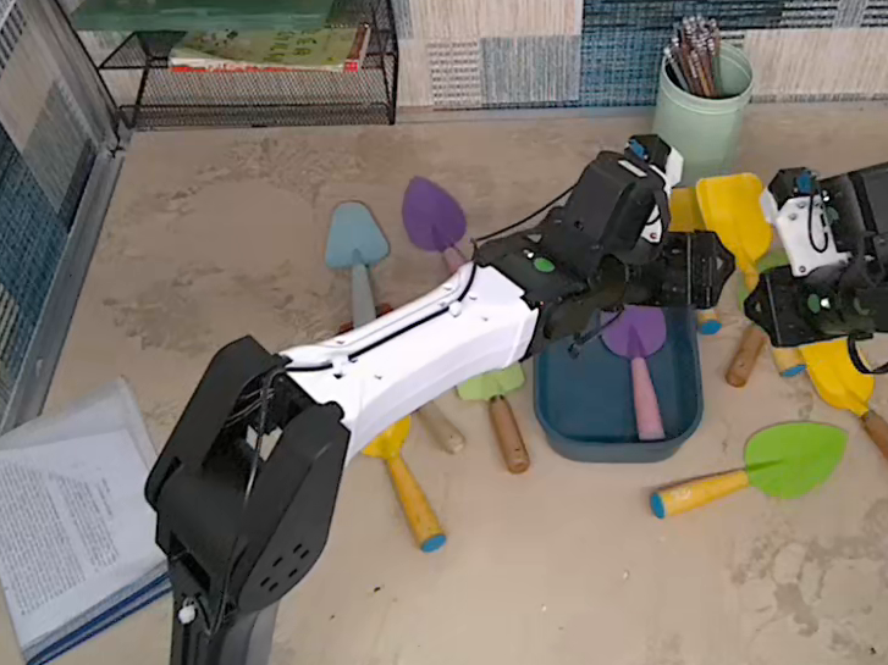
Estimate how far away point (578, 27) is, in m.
1.176
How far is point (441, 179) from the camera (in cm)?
116.9
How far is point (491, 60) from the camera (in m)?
1.212
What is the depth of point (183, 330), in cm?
103.2
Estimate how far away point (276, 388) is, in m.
0.523
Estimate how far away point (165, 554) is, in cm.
54.1
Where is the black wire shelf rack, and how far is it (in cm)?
(304, 35), 104.4 cm
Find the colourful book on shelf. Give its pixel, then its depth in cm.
(341, 51), 102.3 cm
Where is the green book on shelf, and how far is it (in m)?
(115, 0), 1.030 m
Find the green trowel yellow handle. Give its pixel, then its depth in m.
(783, 459), 0.930 m
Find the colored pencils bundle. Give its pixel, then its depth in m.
(695, 50), 1.052 m
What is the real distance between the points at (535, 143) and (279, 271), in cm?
36.4
